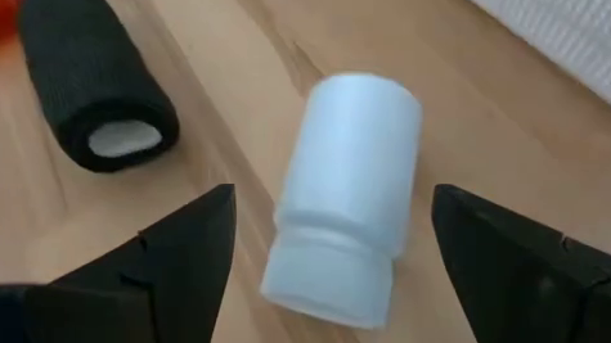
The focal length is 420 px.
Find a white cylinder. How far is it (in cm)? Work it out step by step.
Location: (349, 194)
Edges: (318, 318), (375, 76)
Span in pixels = sqrt((375 - 318)^2 + (318 - 76)^2) = 249 px
Actual span ≈ 7.3 cm
Depth = focal length * actual span / span in pixels = 420 * 7.3 / 249 = 12.3 cm
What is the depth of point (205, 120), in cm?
17.8
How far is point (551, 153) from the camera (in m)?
0.15
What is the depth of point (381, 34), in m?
0.19
